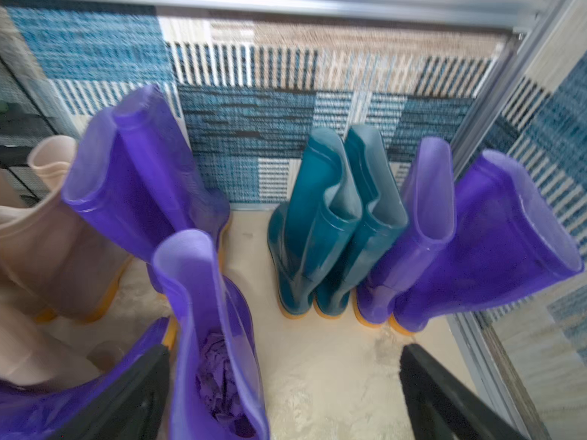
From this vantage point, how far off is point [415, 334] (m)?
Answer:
~0.452 m.
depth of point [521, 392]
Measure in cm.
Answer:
~43.2 cm.
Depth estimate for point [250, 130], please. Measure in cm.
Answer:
~51.4 cm.
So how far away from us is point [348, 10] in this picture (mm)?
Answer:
~360 mm.
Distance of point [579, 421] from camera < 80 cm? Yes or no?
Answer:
Yes.
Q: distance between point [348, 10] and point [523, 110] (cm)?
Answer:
~33.0 cm.
